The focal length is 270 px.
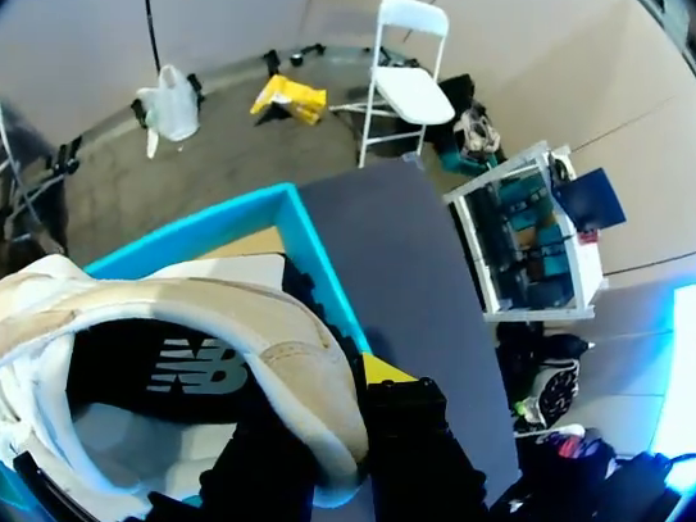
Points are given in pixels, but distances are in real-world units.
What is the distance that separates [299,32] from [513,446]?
6.880ft

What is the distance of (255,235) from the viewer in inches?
14.90

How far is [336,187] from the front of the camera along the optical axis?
44.8cm

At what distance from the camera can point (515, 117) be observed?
4.882 ft

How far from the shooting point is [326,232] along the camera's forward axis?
16.81 inches

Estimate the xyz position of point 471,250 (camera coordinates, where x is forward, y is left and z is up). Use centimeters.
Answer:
(147.7, -72.5, 5.8)

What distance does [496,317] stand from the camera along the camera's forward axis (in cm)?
138.7

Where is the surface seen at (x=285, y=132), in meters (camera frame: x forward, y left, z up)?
(1.265, 0.325, 0.665)

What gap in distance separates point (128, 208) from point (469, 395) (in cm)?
145.7

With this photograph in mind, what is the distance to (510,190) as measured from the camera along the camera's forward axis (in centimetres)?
113.7

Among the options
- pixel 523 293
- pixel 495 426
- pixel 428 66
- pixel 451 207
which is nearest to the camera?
pixel 495 426

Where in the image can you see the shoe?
[159, 323]

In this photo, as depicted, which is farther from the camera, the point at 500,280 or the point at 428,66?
the point at 428,66

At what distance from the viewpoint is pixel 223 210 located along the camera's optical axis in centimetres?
24.4

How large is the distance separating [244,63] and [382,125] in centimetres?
93.0

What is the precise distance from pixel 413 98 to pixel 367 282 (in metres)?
1.008

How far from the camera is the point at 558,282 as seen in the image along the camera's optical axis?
0.997 metres

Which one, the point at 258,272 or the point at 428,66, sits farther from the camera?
the point at 428,66
